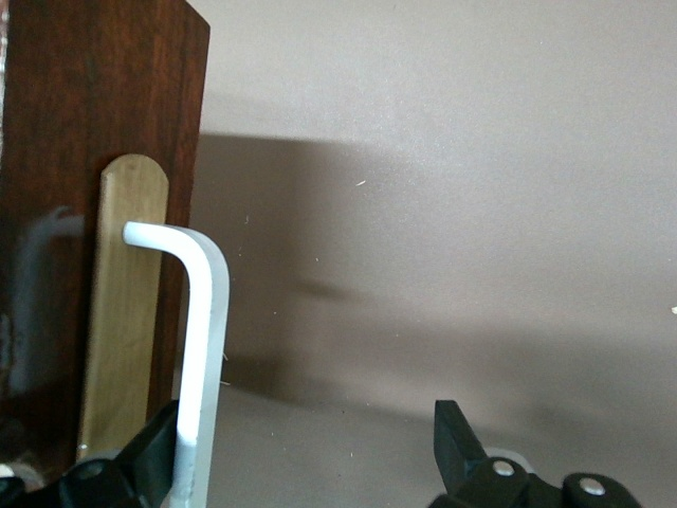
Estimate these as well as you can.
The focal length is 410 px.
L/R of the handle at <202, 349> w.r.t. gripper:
left
